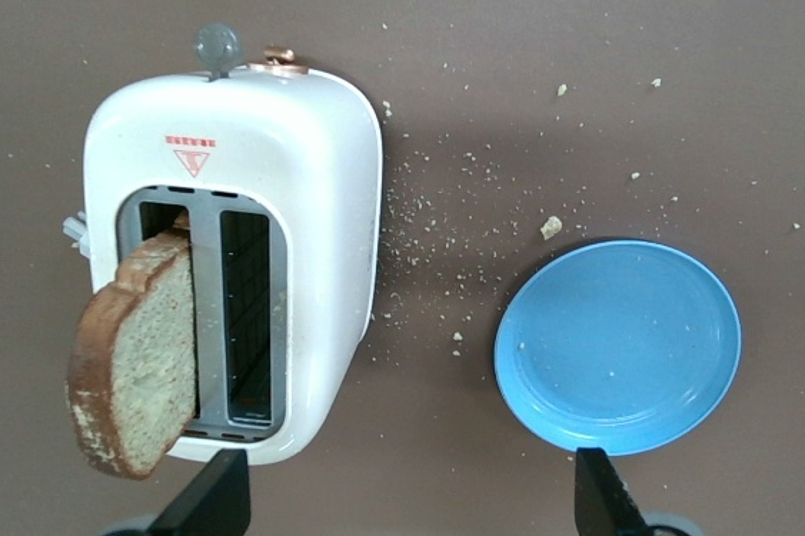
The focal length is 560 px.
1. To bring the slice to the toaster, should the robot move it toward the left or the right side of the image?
Right
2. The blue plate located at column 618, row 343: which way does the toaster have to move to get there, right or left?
Right
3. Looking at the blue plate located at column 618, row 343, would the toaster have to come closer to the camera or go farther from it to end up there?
Farther
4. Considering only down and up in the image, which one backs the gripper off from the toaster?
Down
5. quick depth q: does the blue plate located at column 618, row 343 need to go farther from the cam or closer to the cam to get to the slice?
Closer
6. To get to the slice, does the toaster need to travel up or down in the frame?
Down
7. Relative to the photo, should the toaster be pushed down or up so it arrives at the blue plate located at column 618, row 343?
Down
